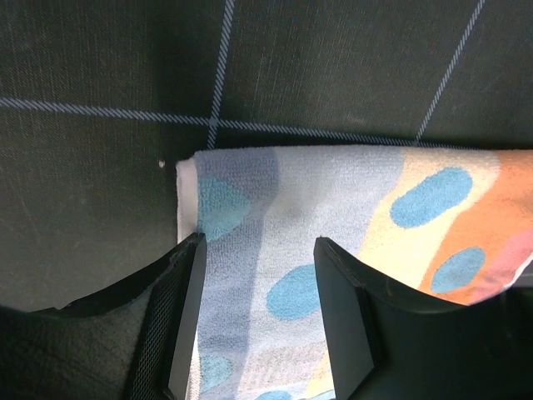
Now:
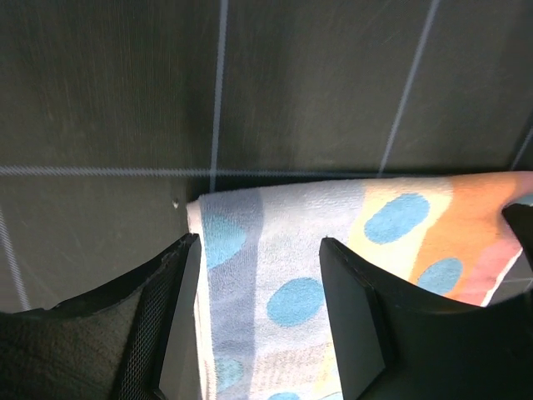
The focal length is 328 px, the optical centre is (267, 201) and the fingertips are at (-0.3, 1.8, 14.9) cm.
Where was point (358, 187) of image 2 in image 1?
[396, 156]
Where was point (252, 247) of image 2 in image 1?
[257, 222]
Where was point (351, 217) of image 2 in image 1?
[381, 192]
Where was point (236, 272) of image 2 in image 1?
[233, 254]
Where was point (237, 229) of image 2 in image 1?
[243, 199]
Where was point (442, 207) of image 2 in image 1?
[485, 186]
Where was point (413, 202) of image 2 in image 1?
[456, 178]
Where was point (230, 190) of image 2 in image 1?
[236, 148]
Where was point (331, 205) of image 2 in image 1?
[362, 175]
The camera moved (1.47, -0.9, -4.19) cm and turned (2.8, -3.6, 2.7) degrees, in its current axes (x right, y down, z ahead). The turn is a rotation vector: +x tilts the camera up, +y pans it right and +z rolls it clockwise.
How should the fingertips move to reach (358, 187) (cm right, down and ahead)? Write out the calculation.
Same point in image 1: (396, 156)
Lens distortion: small
Without the rotation = (396, 156) rotated by (-2.8, 3.6, -2.7) degrees = (418, 165)
Disparity in x = 418 - 358 = 60 px
Pixels from centre = 418 - 267 = 151 px
Depth = (focal length * move right - pixels from centre * move ahead) / disparity = (328 * 1.47 - 151 * (-4.19)) / 60 = (482.16 - (-632.69)) / 60 = 1114.85 / 60 = 18.6 cm
Right of the camera = (x - centre x) * depth / focal length = (358 - 267) * 18.6 / 328 = 5.2 cm
Down from the camera = (y - centre y) * depth / focal length = (187 - 201) * 18.6 / 328 = -0.8 cm
Offset = (right, down, depth) - fingertips = (5.2, -0.8, 18.6) - (-0.3, 1.8, 14.9) = (5.5, -2.6, 3.7) cm
Would the fingertips close on that exact spot? no
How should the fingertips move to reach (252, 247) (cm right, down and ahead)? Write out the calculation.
Same point in image 1: (257, 222)
Lens distortion: small
Without the rotation = (257, 222) rotated by (-2.8, 3.6, -2.7) degrees = (279, 238)
Disparity in x = 279 - 252 = 27 px
Pixels from centre = 279 - 267 = 12 px
Depth = (focal length * move right - pixels from centre * move ahead) / disparity = (328 * 1.47 - 12 * (-4.19)) / 27 = (482.16 - (-50.28)) / 27 = 532.44 / 27 = 19.7 cm
Right of the camera = (x - centre x) * depth / focal length = (252 - 267) * 19.7 / 328 = -0.9 cm
Down from the camera = (y - centre y) * depth / focal length = (247 - 201) * 19.7 / 328 = 2.8 cm
Offset = (right, down, depth) - fingertips = (-0.9, 2.8, 19.7) - (-0.3, 1.8, 14.9) = (-0.6, 1.0, 4.8) cm
Would the fingertips close on that exact spot? no
